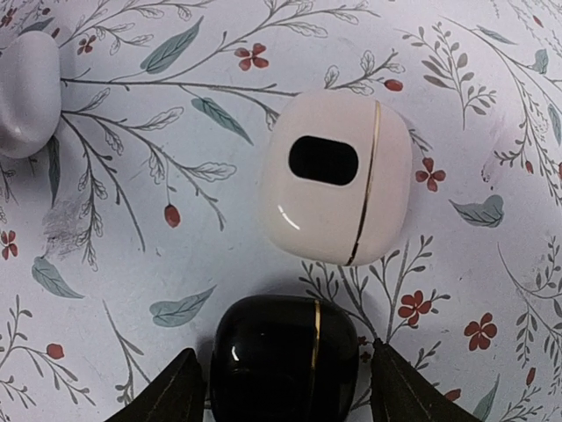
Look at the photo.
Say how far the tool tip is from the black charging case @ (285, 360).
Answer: About 1.8 centimetres.
